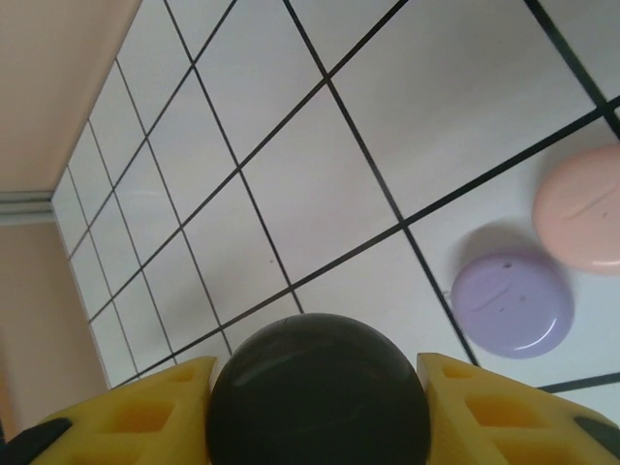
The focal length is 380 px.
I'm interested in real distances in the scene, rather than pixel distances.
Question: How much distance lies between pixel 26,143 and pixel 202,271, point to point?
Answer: about 14.3 inches

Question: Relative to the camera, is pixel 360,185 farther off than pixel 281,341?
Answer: yep

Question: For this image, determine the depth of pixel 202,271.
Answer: about 13.5 inches

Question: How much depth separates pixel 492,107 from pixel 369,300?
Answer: about 2.2 inches

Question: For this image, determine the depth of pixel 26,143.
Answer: about 20.0 inches

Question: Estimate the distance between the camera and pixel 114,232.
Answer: about 17.7 inches

